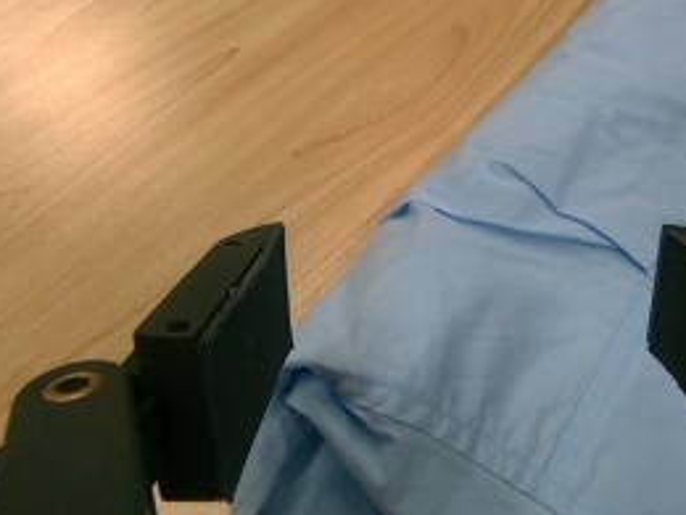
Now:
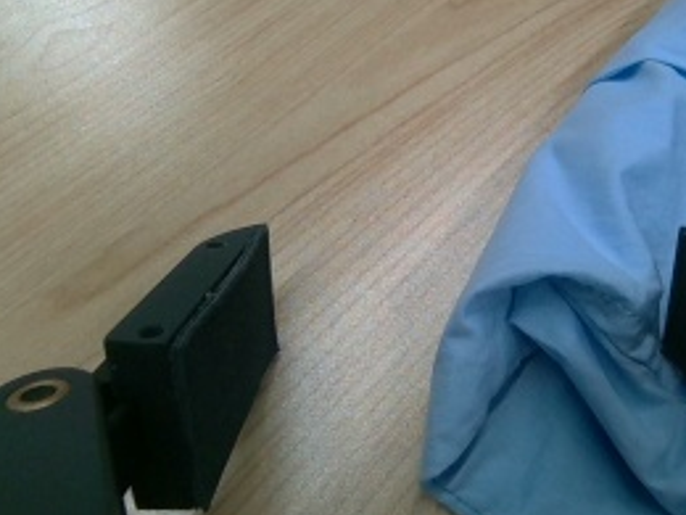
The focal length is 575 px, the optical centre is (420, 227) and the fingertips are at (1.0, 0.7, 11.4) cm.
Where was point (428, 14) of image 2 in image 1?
[277, 163]
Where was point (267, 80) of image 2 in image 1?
[146, 228]
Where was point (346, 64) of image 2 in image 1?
[207, 211]
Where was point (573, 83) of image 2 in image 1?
[382, 215]
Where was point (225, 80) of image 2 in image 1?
[114, 230]
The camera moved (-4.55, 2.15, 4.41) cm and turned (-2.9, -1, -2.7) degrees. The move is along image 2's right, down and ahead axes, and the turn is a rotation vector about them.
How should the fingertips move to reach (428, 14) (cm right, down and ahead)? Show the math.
Same point in image 1: (277, 163)
Lens distortion: small
Without the rotation = (277, 163) rotated by (2.9, 1, 2.7) degrees = (290, 127)
Disparity in x = 290 - 428 = -138 px
Pixels from centre = 290 - 420 = -130 px
Depth = (focal length * move right - pixels from centre * move ahead) / disparity = (575 * (-4.55) - (-130) * 4.41) / (-138) = (-2616.25 - (-573.3)) / (-138) = -2042.95 / (-138) = 14.8 cm
Right of the camera = (x - centre x) * depth / focal length = (428 - 420) * 14.8 / 575 = 0.2 cm
Down from the camera = (y - centre y) * depth / focal length = (14 - 227) * 14.8 / 575 = -5.5 cm
Offset = (right, down, depth) - fingertips = (0.2, -5.5, 14.8) - (1.0, 0.7, 11.4) = (-0.8, -6.2, 3.4) cm
Would the fingertips close on that exact spot? no
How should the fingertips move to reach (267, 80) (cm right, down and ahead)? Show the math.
Same point in image 1: (146, 228)
Lens distortion: small
Without the rotation = (146, 228) rotated by (2.9, 1, 2.7) degrees = (159, 186)
Disparity in x = 159 - 267 = -108 px
Pixels from centre = 159 - 420 = -261 px
Depth = (focal length * move right - pixels from centre * move ahead) / disparity = (575 * (-4.55) - (-261) * 4.41) / (-108) = (-2616.25 - (-1151.01)) / (-108) = -1465.24 / (-108) = 13.6 cm
Right of the camera = (x - centre x) * depth / focal length = (267 - 420) * 13.6 / 575 = -3.6 cm
Down from the camera = (y - centre y) * depth / focal length = (80 - 227) * 13.6 / 575 = -3.5 cm
Offset = (right, down, depth) - fingertips = (-3.6, -3.5, 13.6) - (1.0, 0.7, 11.4) = (-4.6, -4.2, 2.2) cm
Would the fingertips close on that exact spot? no
